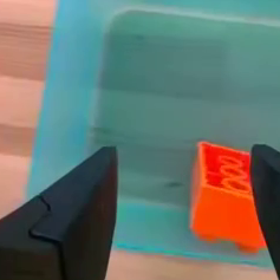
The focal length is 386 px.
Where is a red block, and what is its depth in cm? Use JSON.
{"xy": [226, 192], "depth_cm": 16.7}
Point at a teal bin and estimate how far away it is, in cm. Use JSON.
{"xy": [264, 23], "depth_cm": 22.5}
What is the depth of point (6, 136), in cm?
21.9
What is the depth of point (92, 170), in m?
0.089
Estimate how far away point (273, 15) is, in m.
0.224
